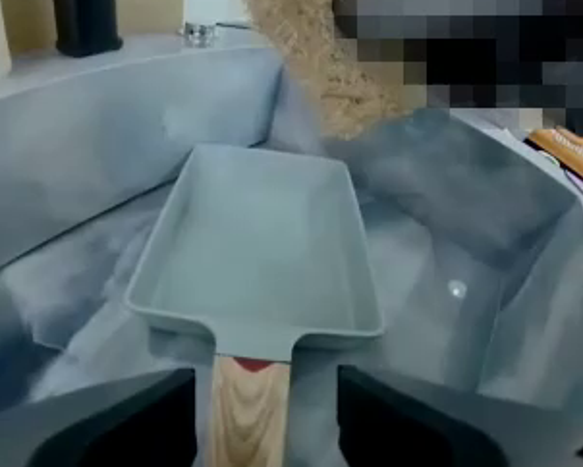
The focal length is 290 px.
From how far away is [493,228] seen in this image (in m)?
0.270

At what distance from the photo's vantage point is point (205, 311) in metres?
0.198

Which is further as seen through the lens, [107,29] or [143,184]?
[143,184]

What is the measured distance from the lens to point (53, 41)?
0.197 m

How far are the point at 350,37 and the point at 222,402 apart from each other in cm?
15.7

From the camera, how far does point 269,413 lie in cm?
11.8

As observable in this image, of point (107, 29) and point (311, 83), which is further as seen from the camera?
point (107, 29)

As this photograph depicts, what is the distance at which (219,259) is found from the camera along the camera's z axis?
0.767 feet

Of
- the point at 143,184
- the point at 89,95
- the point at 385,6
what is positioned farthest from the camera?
the point at 143,184

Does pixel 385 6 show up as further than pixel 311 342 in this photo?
No

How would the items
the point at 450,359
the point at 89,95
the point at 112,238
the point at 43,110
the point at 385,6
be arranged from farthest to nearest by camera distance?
the point at 112,238 → the point at 450,359 → the point at 89,95 → the point at 43,110 → the point at 385,6

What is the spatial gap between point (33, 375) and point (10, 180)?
0.136 m

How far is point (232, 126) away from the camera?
1.046 ft

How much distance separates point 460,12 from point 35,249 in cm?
31.7

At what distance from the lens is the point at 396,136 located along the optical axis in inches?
11.33

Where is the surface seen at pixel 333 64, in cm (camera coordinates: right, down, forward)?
(1.6, -6.0, 9.5)

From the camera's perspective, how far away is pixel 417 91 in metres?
0.108

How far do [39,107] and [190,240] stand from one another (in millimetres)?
155

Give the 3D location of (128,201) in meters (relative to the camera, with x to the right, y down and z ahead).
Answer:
(-0.162, -0.032, 0.263)

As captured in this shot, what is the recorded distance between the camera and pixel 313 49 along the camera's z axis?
0.300 ft

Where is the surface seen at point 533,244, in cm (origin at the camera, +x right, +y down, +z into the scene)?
(24.1, 1.1, 24.8)

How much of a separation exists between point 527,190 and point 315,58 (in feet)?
0.827

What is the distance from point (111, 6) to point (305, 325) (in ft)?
0.966
